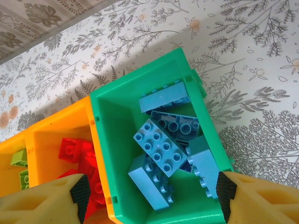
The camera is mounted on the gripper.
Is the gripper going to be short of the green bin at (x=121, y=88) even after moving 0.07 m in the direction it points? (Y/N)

Y

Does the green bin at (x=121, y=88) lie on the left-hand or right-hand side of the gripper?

left

